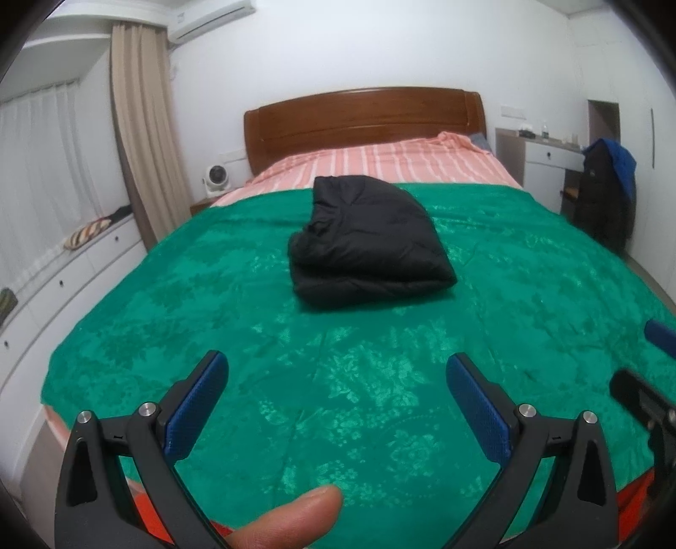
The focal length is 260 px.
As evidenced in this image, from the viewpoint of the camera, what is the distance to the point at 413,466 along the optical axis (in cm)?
19.1

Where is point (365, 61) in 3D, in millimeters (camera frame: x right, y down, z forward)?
(209, -1636, 1423)

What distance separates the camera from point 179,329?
419mm

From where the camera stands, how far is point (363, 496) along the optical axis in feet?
0.573

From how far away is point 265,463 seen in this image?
217mm

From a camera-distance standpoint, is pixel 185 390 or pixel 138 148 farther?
pixel 138 148

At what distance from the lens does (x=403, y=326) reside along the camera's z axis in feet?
1.163

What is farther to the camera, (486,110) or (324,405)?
(486,110)

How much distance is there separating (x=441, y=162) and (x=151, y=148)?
7.415ft

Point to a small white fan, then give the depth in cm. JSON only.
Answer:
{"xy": [216, 177], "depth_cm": 192.8}

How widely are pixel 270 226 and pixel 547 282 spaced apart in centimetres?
74.8

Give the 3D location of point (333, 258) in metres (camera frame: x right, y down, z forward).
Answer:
(-0.007, -0.031, 0.373)

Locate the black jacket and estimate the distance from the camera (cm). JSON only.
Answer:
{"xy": [367, 243], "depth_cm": 37.3}

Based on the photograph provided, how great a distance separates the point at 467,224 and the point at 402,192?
0.848 ft

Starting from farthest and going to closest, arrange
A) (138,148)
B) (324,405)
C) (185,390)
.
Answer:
(138,148) > (324,405) > (185,390)

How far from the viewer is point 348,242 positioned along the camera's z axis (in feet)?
1.221

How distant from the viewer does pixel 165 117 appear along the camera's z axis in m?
1.610

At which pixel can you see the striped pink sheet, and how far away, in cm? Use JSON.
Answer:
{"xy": [380, 162], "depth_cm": 143.8}

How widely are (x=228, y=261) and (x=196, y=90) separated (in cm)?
219.0

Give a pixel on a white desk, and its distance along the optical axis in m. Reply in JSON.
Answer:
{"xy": [545, 158], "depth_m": 1.225}

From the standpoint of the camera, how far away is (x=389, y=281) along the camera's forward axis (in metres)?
0.385

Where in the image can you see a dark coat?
(604, 198)

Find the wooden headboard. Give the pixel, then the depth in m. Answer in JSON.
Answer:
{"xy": [363, 120], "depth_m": 1.618}
